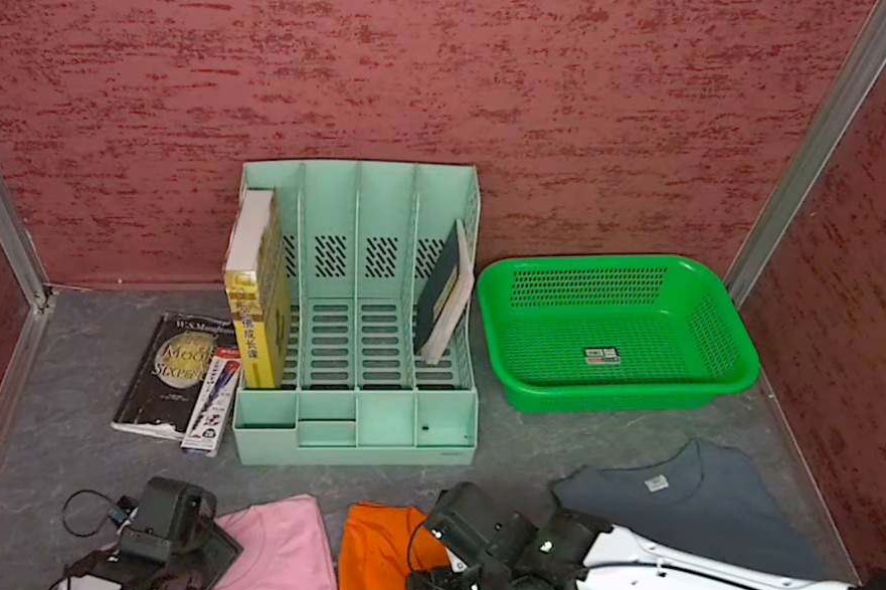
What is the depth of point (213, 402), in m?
1.039
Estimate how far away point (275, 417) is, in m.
1.030
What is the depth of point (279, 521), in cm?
95.1
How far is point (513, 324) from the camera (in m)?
1.178
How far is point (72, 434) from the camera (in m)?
1.053
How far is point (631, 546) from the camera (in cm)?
56.9
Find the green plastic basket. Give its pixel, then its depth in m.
(563, 335), 1.171 m
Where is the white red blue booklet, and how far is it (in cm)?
(214, 398), 104.8 cm
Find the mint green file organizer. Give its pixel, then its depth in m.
(382, 303), 1.205 m
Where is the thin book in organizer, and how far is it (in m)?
(447, 300), 1.029 m
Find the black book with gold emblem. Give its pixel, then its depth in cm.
(160, 395), 106.8 cm
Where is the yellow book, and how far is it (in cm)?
(261, 299), 91.0 cm
